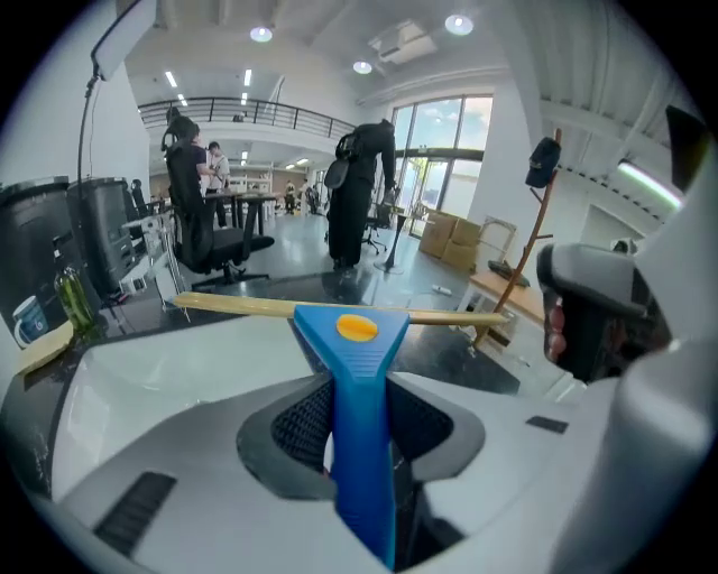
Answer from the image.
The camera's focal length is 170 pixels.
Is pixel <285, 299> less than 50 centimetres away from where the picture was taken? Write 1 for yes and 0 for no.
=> 1
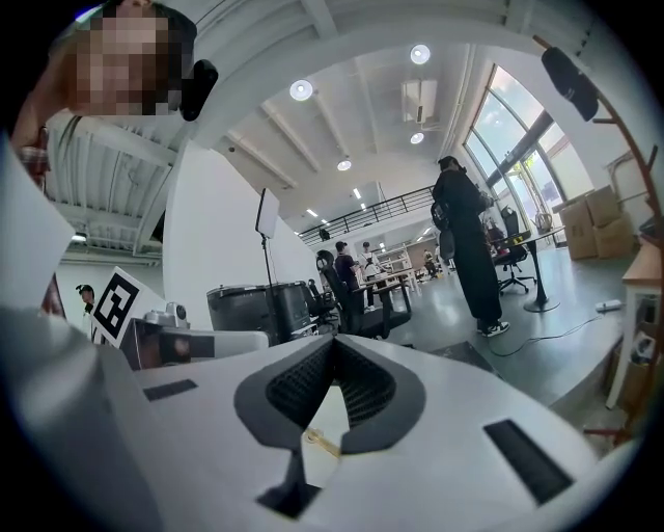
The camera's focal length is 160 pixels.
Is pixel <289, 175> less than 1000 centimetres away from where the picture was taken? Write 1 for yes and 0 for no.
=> 1
